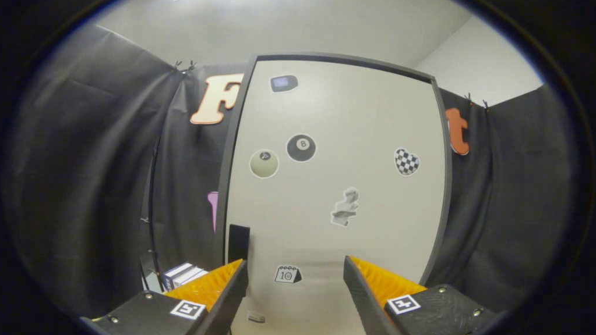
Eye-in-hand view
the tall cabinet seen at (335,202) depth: 0.26 m
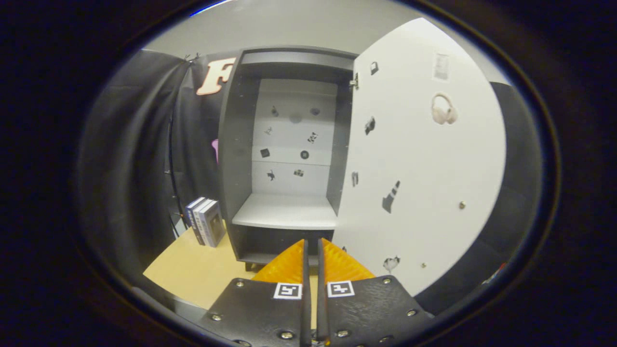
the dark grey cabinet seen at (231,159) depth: 0.44 m
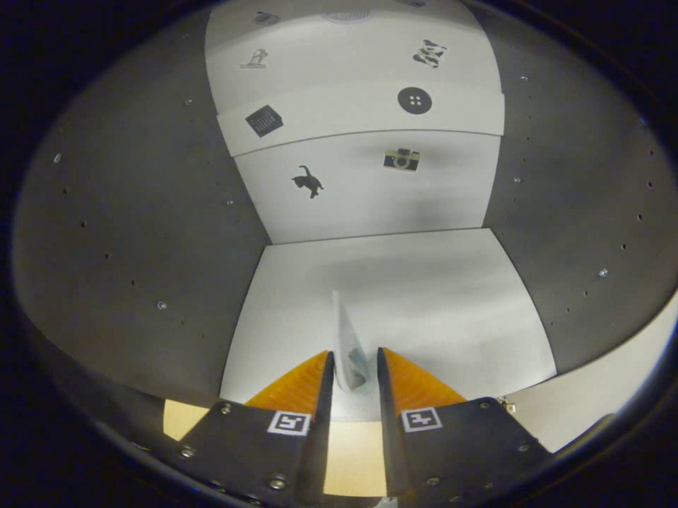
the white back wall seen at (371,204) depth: 0.30 m
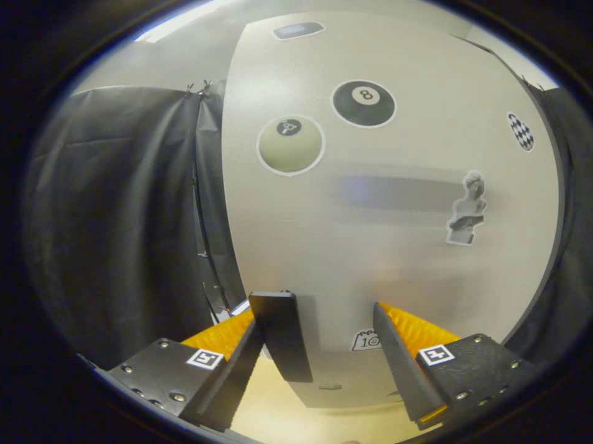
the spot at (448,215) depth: 0.11 m
